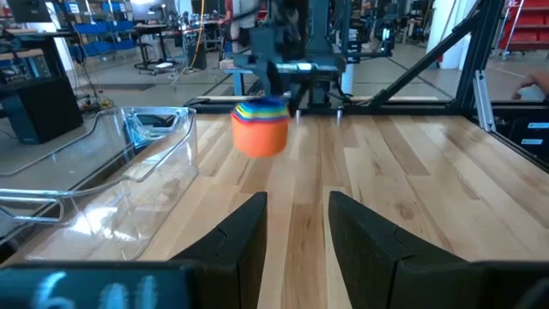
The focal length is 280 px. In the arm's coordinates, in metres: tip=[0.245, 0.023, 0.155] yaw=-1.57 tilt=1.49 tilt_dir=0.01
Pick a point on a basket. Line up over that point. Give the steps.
Basket: at (88, 200)
Spot straight below the gripper: below the image
Error right in the image ≈ -0.199 m
Error up in the image ≈ 0.135 m
Image right, in the arm's axes = (cos(yaw), sin(yaw)) = (cos(-1.57), sin(-1.57)) = (0.001, -1.000)
Image up, in the arm's axes = (-sin(yaw), cos(yaw)) = (1.000, 0.001)
Move = error right × image right + error up × image up = -0.199 × (0.001, -1.000) + 0.135 × (1.000, 0.001) = (0.135, 0.199) m
Goal = tip + move = (0.245, 0.023) + (0.135, 0.199) = (0.380, 0.222) m
Length of the move = √(0.135² + 0.199²) = 0.240 m
Lined up already (within 0.02 m)? 0.240 ≥ 0.02, so no
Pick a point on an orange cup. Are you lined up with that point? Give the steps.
Orange cup: at (260, 137)
Spot straight below the gripper: below the image
Error right in the image ≈ -0.037 m
Error up in the image ≈ 0.267 m
Image right, in the arm's axes = (cos(yaw), sin(yaw)) = (cos(-1.57), sin(-1.57)) = (0.001, -1.000)
Image up, in the arm's axes = (-sin(yaw), cos(yaw)) = (1.000, 0.001)
Move = error right × image right + error up × image up = -0.037 × (0.001, -1.000) + 0.267 × (1.000, 0.001) = (0.267, 0.037) m
Goal = tip + move = (0.245, 0.023) + (0.267, 0.037) = (0.512, 0.060) m
Length of the move = √(0.267² + 0.037²) = 0.270 m
Lined up (within 0.02 m)? 0.270 ≥ 0.02, so no
